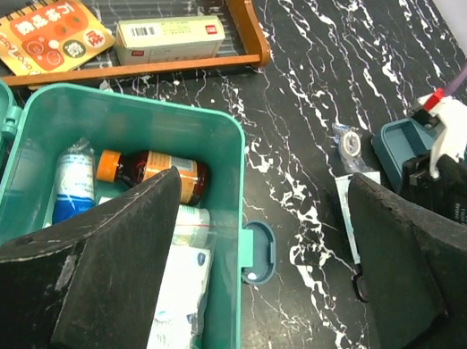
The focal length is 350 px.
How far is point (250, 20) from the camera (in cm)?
45.8
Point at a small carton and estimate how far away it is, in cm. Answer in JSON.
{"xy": [168, 38], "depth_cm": 37.7}
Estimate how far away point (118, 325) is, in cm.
9.1
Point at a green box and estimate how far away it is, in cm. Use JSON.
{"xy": [63, 112], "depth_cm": 27.2}
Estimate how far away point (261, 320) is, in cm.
35.5
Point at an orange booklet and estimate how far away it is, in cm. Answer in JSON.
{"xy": [55, 34], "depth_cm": 37.1}
